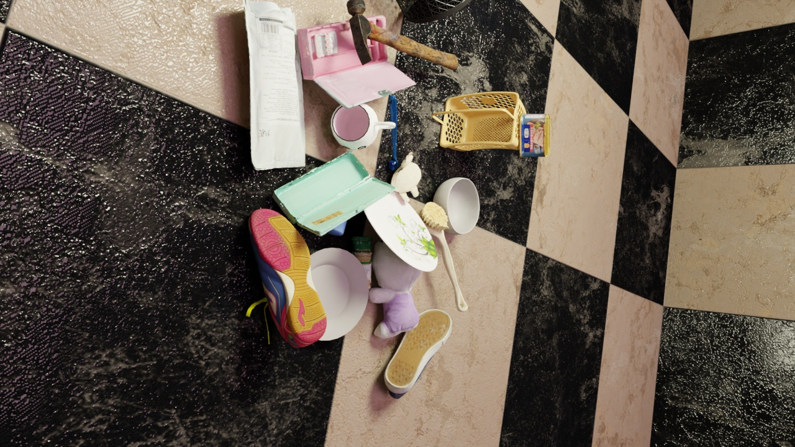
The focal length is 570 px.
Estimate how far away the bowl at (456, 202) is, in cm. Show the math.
Opposite edges: (456, 177), (456, 234)
Physical size ≈ 13.3 cm
Size in the image = 234 - 177 = 57 px
Depth = focal length · physical size / size in the image = 570 · 13.3 / 57 = 133.0 cm
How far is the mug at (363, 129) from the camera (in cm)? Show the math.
Opposite edges: (330, 126), (396, 126)
Physical size ≈ 12.3 cm
Size in the image = 396 - 330 = 66 px
Depth = focal length · physical size / size in the image = 570 · 12.3 / 66 = 106.2 cm
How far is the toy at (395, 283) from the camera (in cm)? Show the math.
Opposite edges: (384, 243), (377, 336)
Physical size ≈ 19.6 cm
Size in the image = √((384 - 377)² + (336 - 243)²) = 93 px
Depth = focal length · physical size / size in the image = 570 · 19.6 / 93 = 120.1 cm
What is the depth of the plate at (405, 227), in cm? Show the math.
Opposite edges: (379, 199), (432, 270)
Physical size ≈ 17.8 cm
Size in the image = √((432 - 379)² + (270 - 199)²) = 89 px
Depth = focal length · physical size / size in the image = 570 · 17.8 / 89 = 114.0 cm
